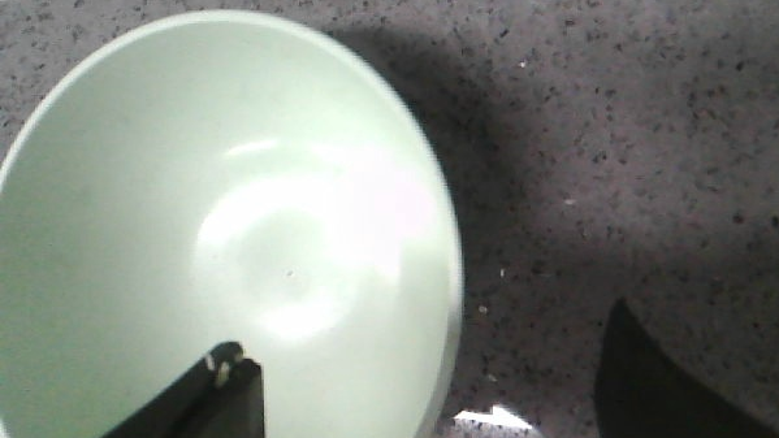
Q1. Does the hand's line of travel pass the green bowl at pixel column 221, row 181 at a distance of 47 millimeters or less?
A1. No

